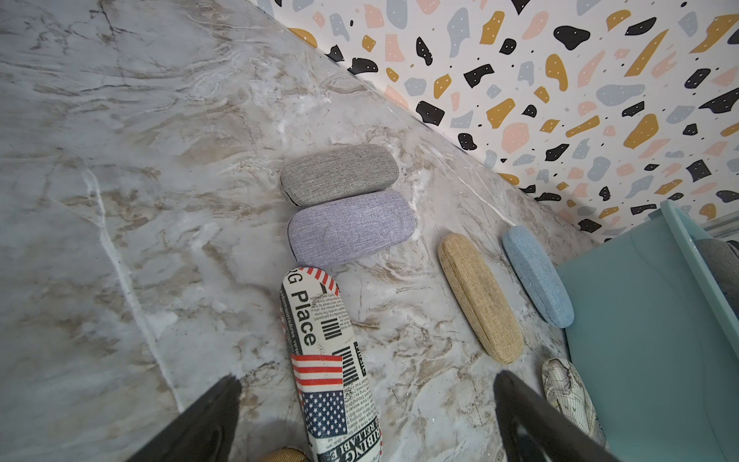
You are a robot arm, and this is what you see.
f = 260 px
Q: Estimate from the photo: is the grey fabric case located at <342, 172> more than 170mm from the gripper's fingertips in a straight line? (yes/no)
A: yes
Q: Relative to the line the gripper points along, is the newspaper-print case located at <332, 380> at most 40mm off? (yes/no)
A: no
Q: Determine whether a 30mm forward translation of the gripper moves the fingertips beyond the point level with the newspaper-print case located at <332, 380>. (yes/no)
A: no
